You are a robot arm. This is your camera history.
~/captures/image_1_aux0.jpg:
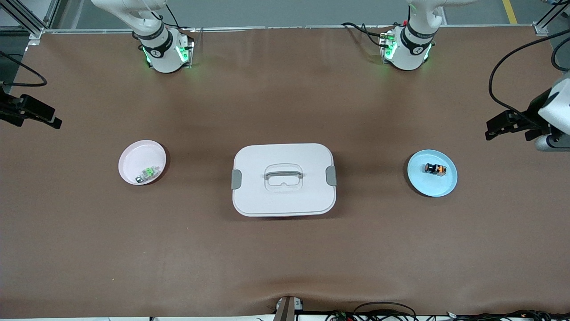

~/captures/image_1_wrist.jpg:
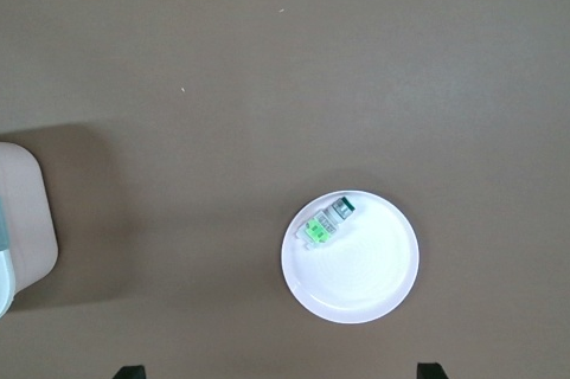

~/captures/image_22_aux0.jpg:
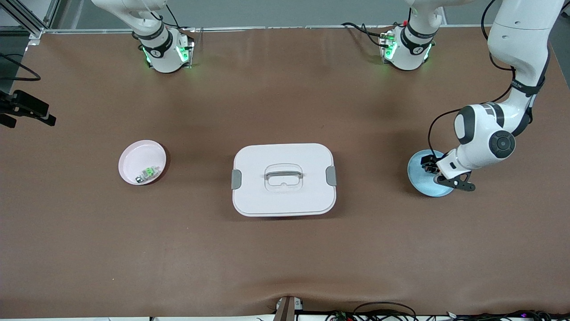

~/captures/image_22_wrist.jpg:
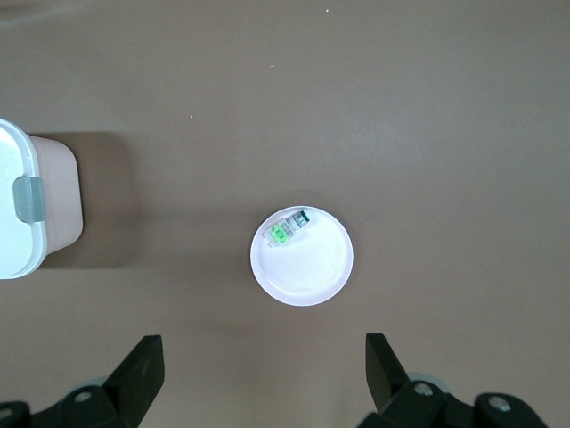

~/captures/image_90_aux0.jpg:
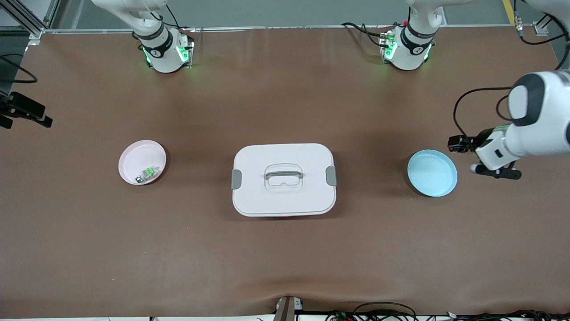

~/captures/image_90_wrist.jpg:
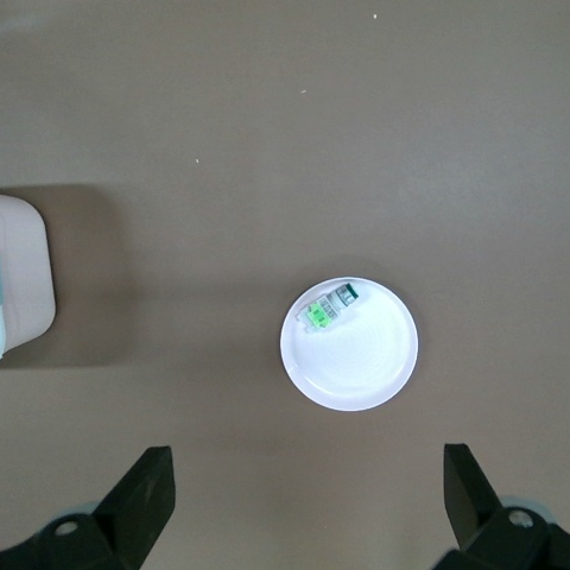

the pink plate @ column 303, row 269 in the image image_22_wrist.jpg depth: 64 cm.
